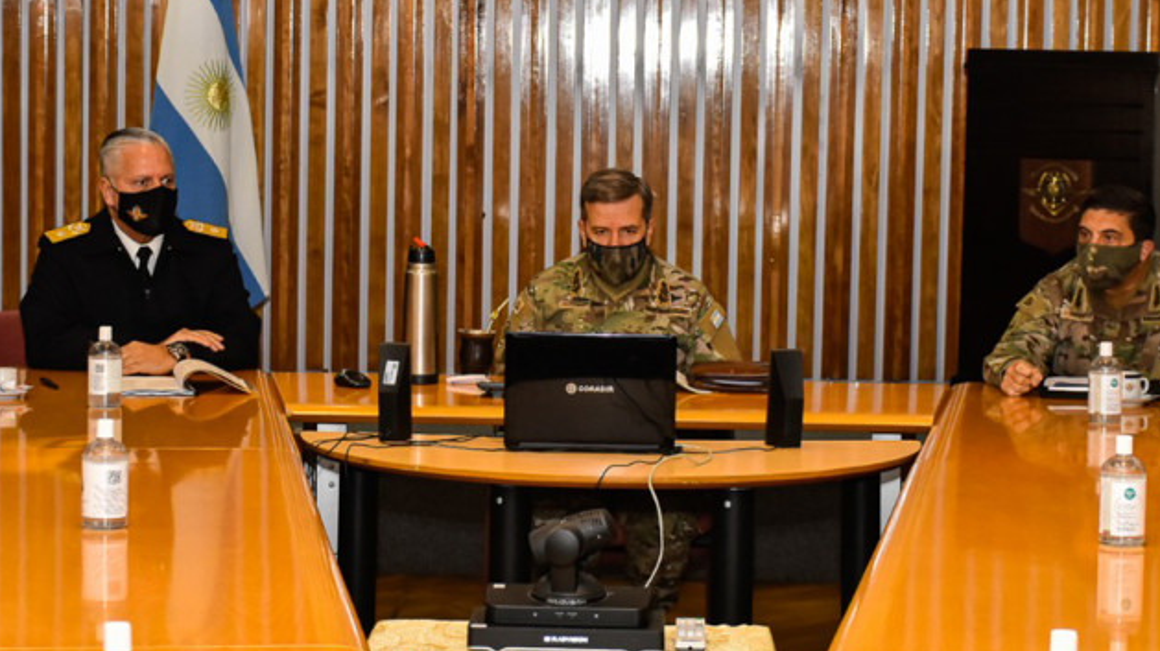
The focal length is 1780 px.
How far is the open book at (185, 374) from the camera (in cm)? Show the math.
Endpoints: (120, 389), (249, 384)
Physical span ≈ 34.4 cm
Span in the image = sqrt((249 - 120)^2 + (389 - 384)^2) = 129 px
Depth = focal length * physical span / span in the image = 1780 * 34.4 / 129 = 474.7 cm
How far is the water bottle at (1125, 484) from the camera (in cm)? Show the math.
Endpoints: (1124, 433), (1122, 547)
Physical span ≈ 17.4 cm
Span in the image = sqrt((1124 - 1122)^2 + (547 - 433)^2) = 114 px
Depth = focal length * physical span / span in the image = 1780 * 17.4 / 114 = 271.7 cm
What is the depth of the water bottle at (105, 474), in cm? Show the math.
Endpoints: (105, 417), (105, 530)
Physical span ≈ 17.3 cm
Span in the image = 530 - 417 = 113 px
Depth = focal length * physical span / span in the image = 1780 * 17.3 / 113 = 272.5 cm
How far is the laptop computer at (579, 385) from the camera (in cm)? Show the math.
Endpoints: (503, 392), (676, 392)
Physical span ≈ 38.1 cm
Span in the image = 676 - 503 = 173 px
Depth = focal length * physical span / span in the image = 1780 * 38.1 / 173 = 392.0 cm
